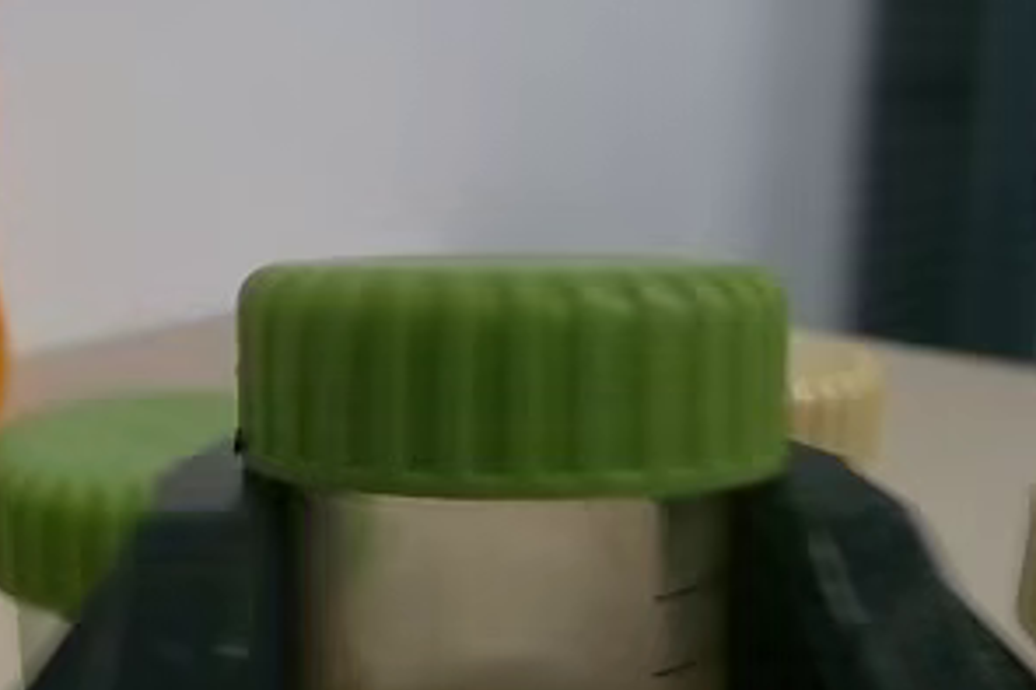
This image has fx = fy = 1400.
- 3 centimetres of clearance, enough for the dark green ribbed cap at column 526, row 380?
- Yep
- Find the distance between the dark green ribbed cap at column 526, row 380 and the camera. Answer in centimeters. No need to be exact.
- About 8 centimetres
